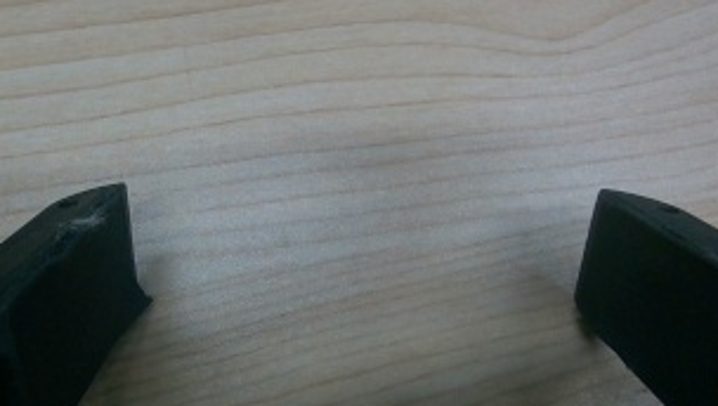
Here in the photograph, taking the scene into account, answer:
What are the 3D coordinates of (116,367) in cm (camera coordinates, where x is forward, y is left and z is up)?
(9.1, 4.5, -3.1)

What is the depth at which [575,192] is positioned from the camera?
11.5 centimetres

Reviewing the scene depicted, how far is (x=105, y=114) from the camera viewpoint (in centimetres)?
11.3

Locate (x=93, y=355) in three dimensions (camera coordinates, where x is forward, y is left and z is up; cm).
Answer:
(7.4, 4.0, -2.3)

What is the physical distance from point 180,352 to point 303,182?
0.04 meters

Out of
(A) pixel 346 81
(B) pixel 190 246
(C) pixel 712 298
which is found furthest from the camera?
(A) pixel 346 81

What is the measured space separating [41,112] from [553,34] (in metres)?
0.13

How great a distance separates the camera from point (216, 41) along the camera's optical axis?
0.409 ft

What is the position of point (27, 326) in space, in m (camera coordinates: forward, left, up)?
(0.059, 0.041, -0.015)

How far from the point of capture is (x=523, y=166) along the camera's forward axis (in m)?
0.12

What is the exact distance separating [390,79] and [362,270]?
4.8 centimetres

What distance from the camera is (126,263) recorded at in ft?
0.27

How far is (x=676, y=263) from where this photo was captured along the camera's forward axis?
0.07 m

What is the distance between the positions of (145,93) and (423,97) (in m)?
0.07

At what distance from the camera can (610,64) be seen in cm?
13.2

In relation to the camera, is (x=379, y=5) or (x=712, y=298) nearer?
(x=712, y=298)

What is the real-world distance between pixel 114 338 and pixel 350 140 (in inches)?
2.50

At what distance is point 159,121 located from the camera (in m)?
0.11

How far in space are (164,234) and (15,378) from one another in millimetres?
47

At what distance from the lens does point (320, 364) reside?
0.10 metres

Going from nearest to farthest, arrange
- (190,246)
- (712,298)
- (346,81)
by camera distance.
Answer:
(712,298) < (190,246) < (346,81)

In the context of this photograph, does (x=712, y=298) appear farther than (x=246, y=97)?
No

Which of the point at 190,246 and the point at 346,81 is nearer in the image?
the point at 190,246
